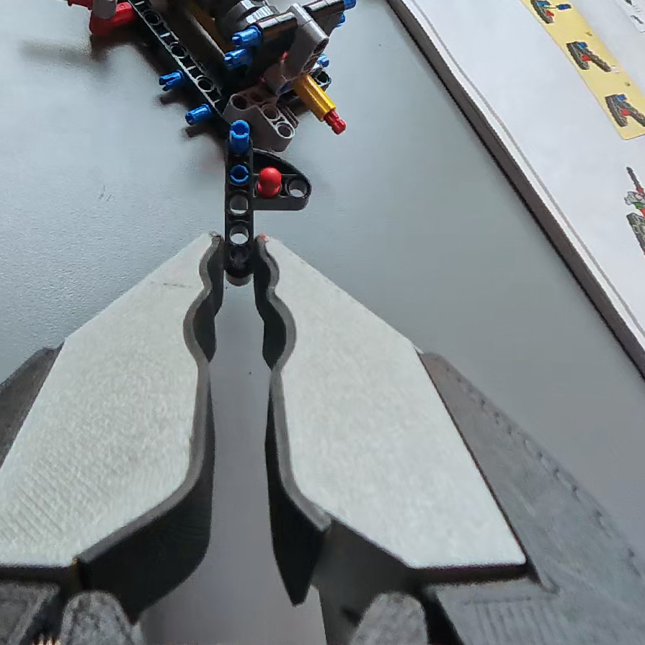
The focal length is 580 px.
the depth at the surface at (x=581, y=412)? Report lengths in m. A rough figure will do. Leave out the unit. 0.23
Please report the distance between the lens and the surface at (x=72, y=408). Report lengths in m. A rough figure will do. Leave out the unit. 0.08
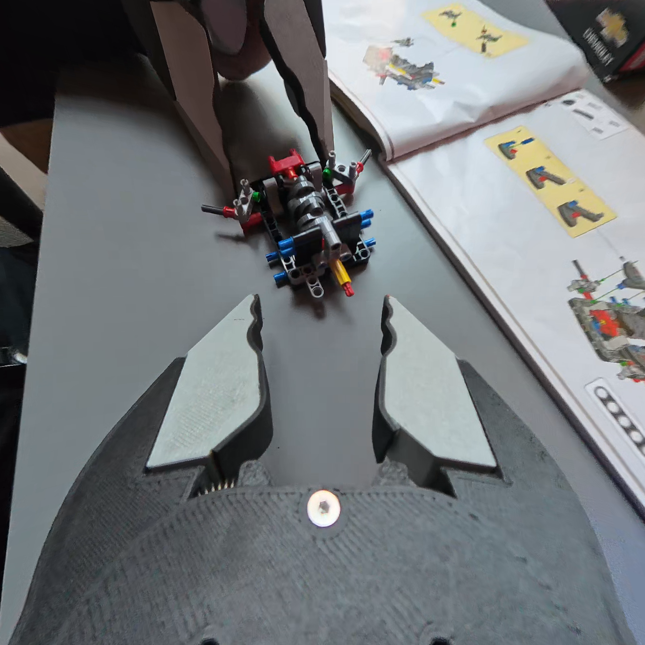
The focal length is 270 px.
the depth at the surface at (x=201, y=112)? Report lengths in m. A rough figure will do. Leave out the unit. 0.16
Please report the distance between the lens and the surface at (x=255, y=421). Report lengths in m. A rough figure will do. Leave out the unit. 0.07
